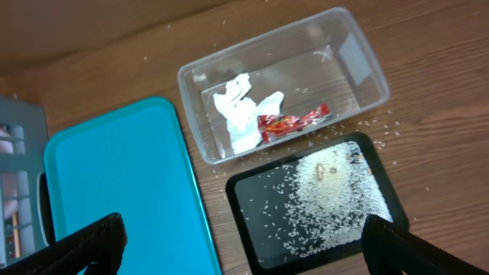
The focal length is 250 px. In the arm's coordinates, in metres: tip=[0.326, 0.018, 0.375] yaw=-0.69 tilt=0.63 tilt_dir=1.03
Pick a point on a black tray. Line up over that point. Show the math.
Black tray: at (256, 206)
Going straight down, the gripper lands at: (264, 193)
Offset right in the picture ≈ -0.014 m
Offset up in the picture ≈ -0.025 m
Picture right, in the arm's axes = (cos(yaw), sin(yaw)) = (cos(-0.69), sin(-0.69)) = (0.771, -0.637)
Picture up, in the arm's axes = (-sin(yaw), cos(yaw)) = (0.637, 0.771)
Move = offset right * picture right + offset up * picture up = -0.014 * (0.771, -0.637) + (-0.025) * (0.637, 0.771) = (-0.027, -0.010) m
Goal = tip + move = (0.326, 0.018) + (-0.027, -0.010) = (0.299, 0.008) m
Distance to move = sqrt((-0.027)^2 + (-0.010)^2) = 0.029 m
Lined up before moving (within 0.02 m)? 0.029 >= 0.02, so no
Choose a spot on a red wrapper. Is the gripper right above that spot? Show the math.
Red wrapper: at (294, 121)
Going straight down, the gripper lands at: (264, 193)
Offset right in the picture ≈ 0.058 m
Offset up in the picture ≈ 0.134 m
Picture right, in the arm's axes = (cos(yaw), sin(yaw)) = (cos(-0.69), sin(-0.69)) = (0.771, -0.637)
Picture up, in the arm's axes = (-sin(yaw), cos(yaw)) = (0.637, 0.771)
Move = offset right * picture right + offset up * picture up = 0.058 * (0.771, -0.637) + 0.134 * (0.637, 0.771) = (0.130, 0.066) m
Goal = tip + move = (0.326, 0.018) + (0.130, 0.066) = (0.456, 0.084) m
Distance to move = sqrt(0.130^2 + 0.066^2) = 0.146 m
Lined up (within 0.02 m)? 0.146 >= 0.02, so no
